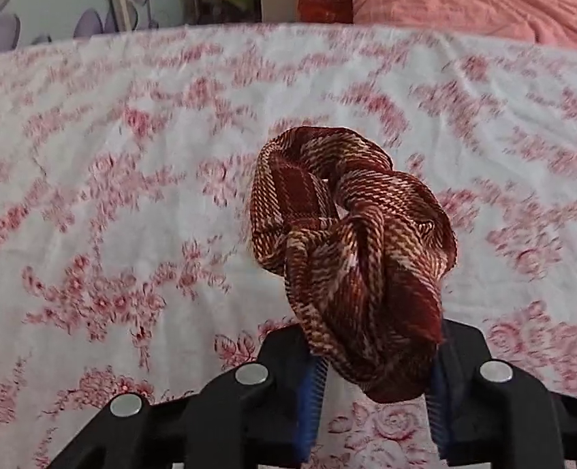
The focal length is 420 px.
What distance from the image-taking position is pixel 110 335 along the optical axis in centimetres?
17.3

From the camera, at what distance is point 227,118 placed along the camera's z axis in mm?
263

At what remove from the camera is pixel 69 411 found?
151 millimetres

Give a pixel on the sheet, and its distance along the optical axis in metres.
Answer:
(37,223), 0.218 metres

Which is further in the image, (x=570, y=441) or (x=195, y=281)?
(x=195, y=281)

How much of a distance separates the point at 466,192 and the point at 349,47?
0.177 meters

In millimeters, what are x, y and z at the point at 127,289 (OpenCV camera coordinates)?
(-76, 27, 187)

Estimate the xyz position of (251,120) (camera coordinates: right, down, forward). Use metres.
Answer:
(-0.025, -0.071, 0.260)

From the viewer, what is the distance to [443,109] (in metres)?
0.255

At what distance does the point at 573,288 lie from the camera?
16.4 cm

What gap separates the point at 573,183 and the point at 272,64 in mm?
231

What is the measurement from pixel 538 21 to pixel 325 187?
1214 millimetres

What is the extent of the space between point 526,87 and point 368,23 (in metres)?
0.878

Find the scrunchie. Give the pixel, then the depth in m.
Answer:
(353, 250), 0.094 m

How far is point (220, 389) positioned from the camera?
7.8cm

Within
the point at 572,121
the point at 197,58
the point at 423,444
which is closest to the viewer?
the point at 423,444

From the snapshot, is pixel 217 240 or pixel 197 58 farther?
pixel 197 58

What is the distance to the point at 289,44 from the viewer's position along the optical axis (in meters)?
0.325

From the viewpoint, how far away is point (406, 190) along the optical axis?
0.112 meters
